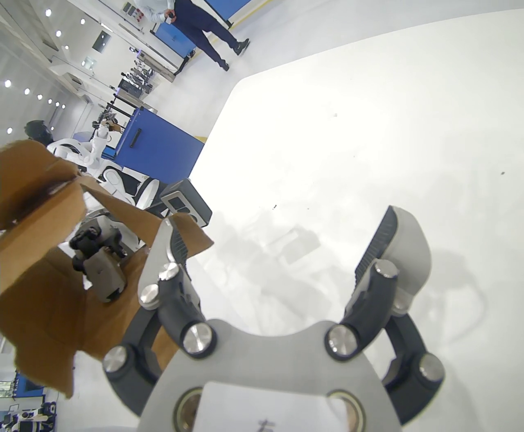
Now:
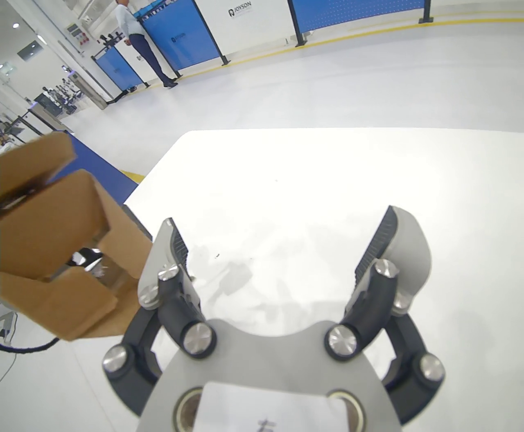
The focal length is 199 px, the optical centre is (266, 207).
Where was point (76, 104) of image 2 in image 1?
[151, 82]
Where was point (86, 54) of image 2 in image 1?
[146, 30]
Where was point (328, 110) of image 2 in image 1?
[418, 11]
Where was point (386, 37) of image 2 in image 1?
out of view
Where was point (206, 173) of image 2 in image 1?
[262, 124]
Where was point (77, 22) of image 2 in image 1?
[129, 1]
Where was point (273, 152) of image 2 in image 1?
[338, 82]
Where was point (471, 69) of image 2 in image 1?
out of view
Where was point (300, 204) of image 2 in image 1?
[374, 143]
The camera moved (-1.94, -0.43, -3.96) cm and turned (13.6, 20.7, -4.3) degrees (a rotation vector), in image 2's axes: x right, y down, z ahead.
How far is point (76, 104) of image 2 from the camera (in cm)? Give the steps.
In image 1: (151, 82)
Lens distortion: too large to triangulate
Estimated depth ~ 441.3 cm
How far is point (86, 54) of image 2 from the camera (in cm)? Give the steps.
In image 1: (146, 30)
Lens distortion: too large to triangulate
Estimated depth ~ 399.0 cm
